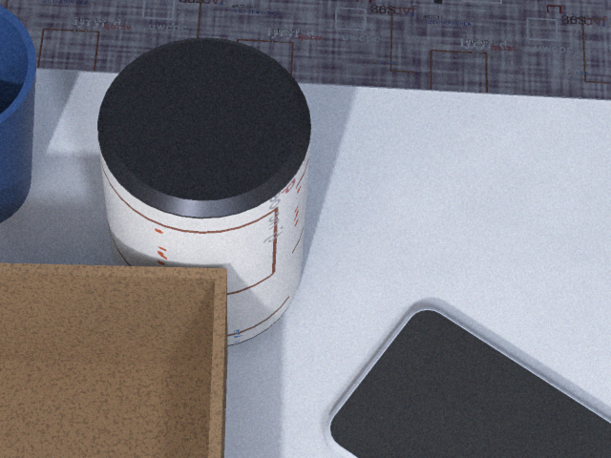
the can located at [210, 171] camera depth ... 59cm
viewer distance to the spot at [148, 367] ... 67cm
camera-to-spot at [114, 222] distance ... 63cm
greater camera distance (the spot at [256, 255], the spot at [73, 151]) ... the spot at [73, 151]
lens-to-spot at [384, 389] distance ... 67cm
distance from the spot at [111, 201] to the can located at [210, 171] ... 5cm
camera depth of the spot at [111, 201] ... 62cm
